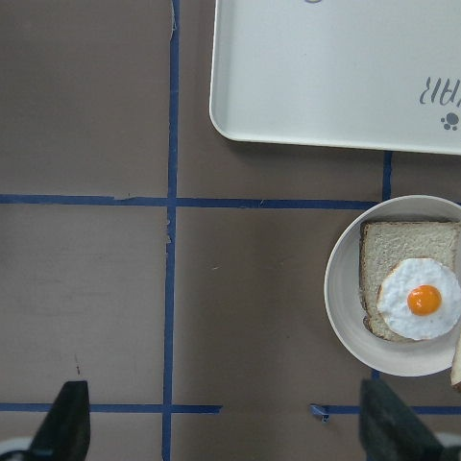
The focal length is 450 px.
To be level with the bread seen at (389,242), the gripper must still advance 325 millimetres.
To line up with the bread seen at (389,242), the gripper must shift right.
